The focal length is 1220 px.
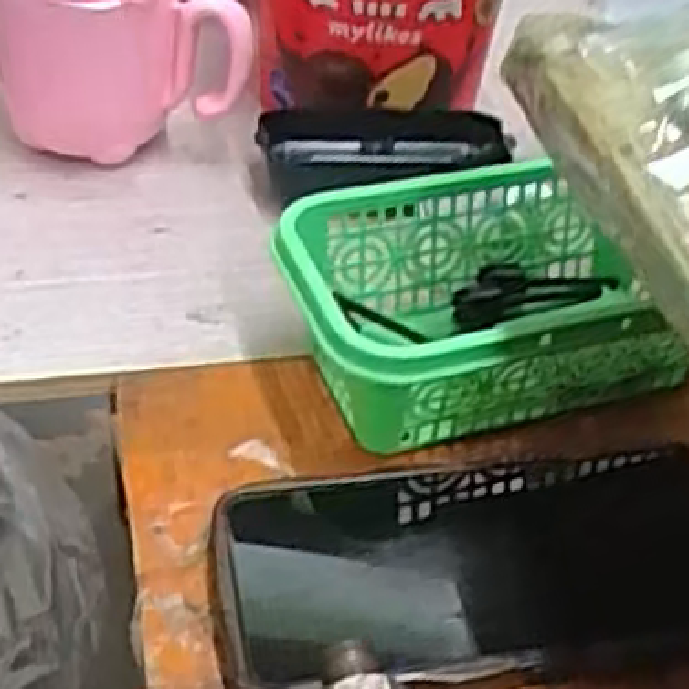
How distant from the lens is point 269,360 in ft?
1.496

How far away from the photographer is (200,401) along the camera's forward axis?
43.1cm

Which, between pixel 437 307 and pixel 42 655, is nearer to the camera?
pixel 437 307

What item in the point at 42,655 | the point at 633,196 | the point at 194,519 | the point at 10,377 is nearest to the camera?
the point at 633,196

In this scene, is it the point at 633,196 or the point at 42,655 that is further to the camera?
the point at 42,655

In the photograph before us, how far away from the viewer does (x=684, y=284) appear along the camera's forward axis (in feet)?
0.923

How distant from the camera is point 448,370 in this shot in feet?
1.243

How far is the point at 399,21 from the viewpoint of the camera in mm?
519

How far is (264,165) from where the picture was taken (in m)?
0.545

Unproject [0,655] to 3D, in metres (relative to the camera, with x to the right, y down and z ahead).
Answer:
(-0.174, 0.158, 0.630)

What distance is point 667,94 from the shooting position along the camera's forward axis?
325 millimetres

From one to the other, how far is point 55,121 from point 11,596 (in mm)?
271

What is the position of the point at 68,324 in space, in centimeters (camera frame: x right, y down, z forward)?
(-10.4, -0.8, 46.5)

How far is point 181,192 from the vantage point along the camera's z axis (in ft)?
1.747

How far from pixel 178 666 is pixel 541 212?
223mm

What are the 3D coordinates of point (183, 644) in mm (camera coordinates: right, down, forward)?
(-46, 86, 355)

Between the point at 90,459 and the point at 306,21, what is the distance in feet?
3.072

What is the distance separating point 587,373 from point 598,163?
10.9 centimetres

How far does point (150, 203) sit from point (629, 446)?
0.227 metres

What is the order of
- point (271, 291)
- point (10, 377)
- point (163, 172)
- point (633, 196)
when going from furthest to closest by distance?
point (163, 172), point (271, 291), point (10, 377), point (633, 196)

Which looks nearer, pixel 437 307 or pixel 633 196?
pixel 633 196

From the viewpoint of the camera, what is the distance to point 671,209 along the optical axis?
0.981ft
